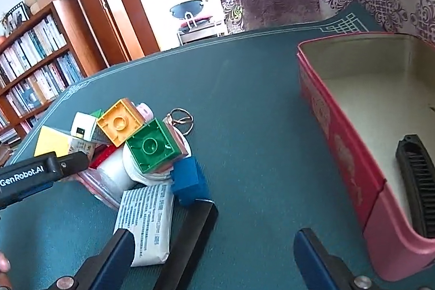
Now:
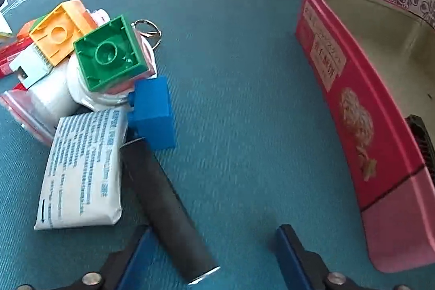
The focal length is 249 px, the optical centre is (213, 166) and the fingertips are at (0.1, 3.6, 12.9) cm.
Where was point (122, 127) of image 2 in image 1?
[170, 196]
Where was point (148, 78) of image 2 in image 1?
[183, 157]
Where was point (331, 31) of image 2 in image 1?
[317, 87]
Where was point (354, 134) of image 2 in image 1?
[347, 170]
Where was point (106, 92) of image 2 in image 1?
[154, 172]
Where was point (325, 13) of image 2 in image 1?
[310, 71]
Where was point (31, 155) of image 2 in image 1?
[103, 218]
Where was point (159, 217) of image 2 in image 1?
[198, 256]
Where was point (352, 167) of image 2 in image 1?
[351, 196]
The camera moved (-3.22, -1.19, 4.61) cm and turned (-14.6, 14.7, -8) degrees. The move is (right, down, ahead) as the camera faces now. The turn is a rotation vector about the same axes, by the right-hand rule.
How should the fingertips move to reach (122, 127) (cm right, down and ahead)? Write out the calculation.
Same point in image 1: (170, 196)
Lens distortion: too large to triangulate
Estimated depth ≈ 13.8 cm
Right of the camera ≈ -5.3 cm
Down from the camera ≈ -2.3 cm
Offset = (right, down, depth) - fingertips = (-5.3, -2.3, 13.8) - (0.1, 3.6, 12.9) = (-5.4, -5.9, 0.9) cm
Between the fingers? no
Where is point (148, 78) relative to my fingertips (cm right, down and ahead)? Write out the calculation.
Same point in image 1: (183, 157)
Lens distortion: too large to triangulate
Estimated depth ≈ 14.3 cm
Right of the camera ≈ -4.1 cm
Down from the camera ≈ -5.5 cm
Offset = (right, down, depth) - fingertips = (-4.1, -5.5, 14.3) - (0.1, 3.6, 12.9) = (-4.2, -9.1, 1.4) cm
Between the fingers? no
